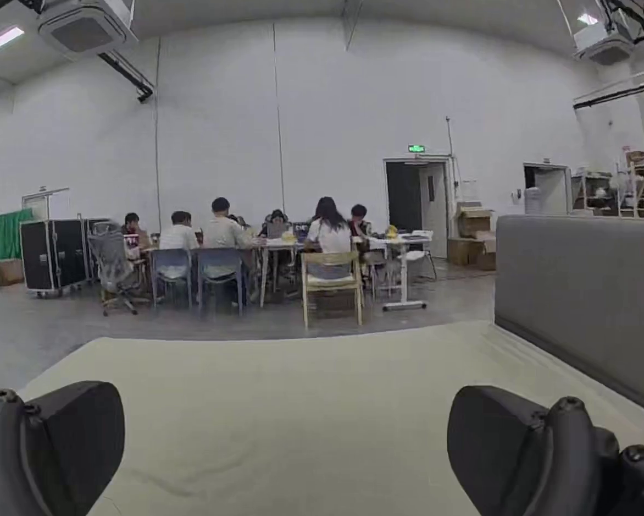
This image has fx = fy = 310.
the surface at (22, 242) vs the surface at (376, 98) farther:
the surface at (376, 98)
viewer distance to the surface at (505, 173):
6.56 m
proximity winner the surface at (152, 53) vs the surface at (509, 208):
the surface at (152, 53)
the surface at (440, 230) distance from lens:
6.92 m
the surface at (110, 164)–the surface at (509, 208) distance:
9.21 m
